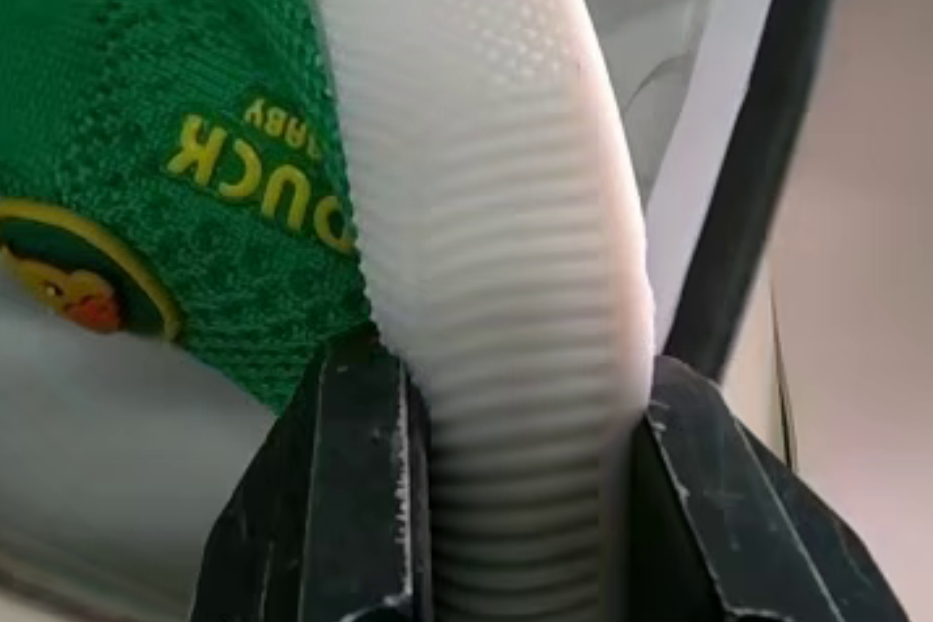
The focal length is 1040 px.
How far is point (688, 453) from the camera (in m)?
0.07
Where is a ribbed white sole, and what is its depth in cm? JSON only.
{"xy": [500, 351], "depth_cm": 7.7}
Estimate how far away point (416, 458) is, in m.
0.07
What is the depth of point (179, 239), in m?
0.10
